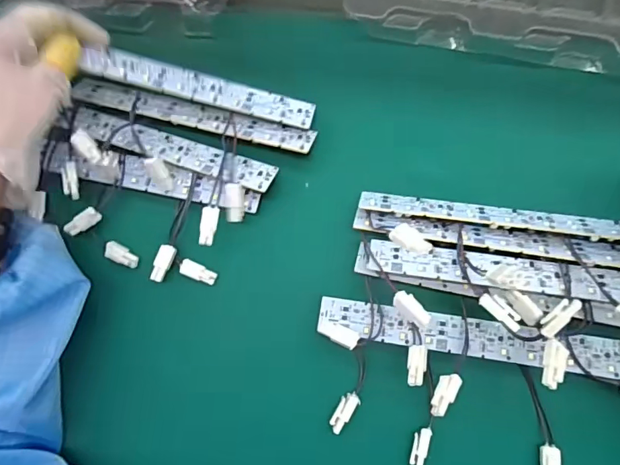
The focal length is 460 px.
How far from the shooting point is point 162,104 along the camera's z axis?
348 mm

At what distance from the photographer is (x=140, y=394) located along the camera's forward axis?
0.350m

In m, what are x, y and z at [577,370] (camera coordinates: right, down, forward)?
(0.168, 0.086, 0.286)

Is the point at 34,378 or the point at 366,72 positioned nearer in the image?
the point at 34,378

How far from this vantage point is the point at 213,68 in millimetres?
343

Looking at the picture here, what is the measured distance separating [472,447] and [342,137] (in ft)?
0.800

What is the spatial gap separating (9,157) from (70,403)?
0.179 meters

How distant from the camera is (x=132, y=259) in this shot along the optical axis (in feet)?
1.133

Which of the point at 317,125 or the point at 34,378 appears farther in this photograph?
the point at 317,125

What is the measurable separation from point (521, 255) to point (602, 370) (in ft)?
0.281

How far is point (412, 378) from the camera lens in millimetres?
280

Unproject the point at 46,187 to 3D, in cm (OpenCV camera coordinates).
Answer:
(-20.1, -3.4, 35.8)

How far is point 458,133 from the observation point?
0.356m

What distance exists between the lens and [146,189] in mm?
346

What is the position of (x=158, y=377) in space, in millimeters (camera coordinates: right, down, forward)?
(-113, 108, 350)

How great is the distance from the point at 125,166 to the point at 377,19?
8.41 inches

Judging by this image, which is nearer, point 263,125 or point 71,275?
point 71,275

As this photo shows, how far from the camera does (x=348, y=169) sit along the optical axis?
1.177 ft

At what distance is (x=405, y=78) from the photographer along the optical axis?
356mm

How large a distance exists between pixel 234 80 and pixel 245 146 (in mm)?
53

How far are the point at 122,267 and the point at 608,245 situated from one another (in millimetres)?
336
